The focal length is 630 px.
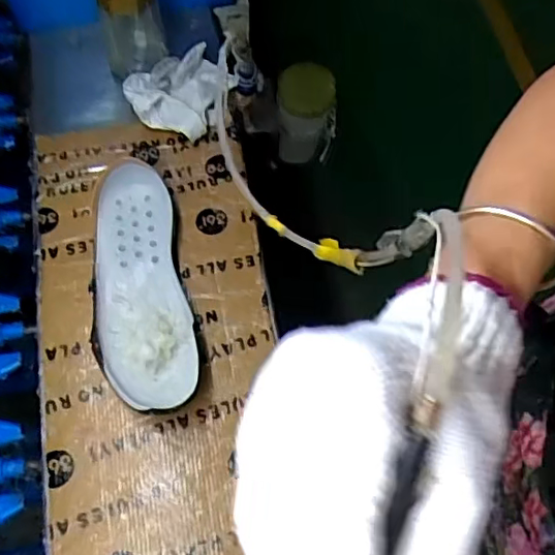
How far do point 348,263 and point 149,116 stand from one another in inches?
13.08

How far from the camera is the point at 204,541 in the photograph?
54.9 cm

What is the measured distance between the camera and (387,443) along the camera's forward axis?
18.5cm

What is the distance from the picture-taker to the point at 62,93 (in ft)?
2.456

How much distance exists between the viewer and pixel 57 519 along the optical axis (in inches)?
21.54

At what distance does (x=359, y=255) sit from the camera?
18.35 inches

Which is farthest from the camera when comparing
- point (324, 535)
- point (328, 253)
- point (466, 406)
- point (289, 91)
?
point (289, 91)

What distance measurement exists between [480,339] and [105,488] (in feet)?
1.392

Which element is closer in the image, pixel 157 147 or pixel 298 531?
pixel 298 531

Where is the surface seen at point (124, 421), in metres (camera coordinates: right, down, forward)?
(-0.143, 0.134, 0.587)

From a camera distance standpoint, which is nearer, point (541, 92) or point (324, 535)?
point (324, 535)

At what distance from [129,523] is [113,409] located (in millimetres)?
101

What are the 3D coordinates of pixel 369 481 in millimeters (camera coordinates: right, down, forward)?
(26, 58, 182)

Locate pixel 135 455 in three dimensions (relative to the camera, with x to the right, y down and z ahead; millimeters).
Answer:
(-128, 161, 571)

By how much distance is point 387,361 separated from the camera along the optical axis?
0.195 m

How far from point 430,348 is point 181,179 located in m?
0.511

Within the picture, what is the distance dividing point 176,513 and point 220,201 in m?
0.316

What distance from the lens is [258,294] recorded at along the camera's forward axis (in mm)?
643

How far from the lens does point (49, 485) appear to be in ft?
1.837

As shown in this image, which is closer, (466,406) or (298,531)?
(298,531)

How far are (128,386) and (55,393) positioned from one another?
0.244 ft

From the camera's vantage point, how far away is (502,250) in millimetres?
281

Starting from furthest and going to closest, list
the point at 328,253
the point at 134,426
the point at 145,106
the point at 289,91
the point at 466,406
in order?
1. the point at 289,91
2. the point at 145,106
3. the point at 134,426
4. the point at 328,253
5. the point at 466,406
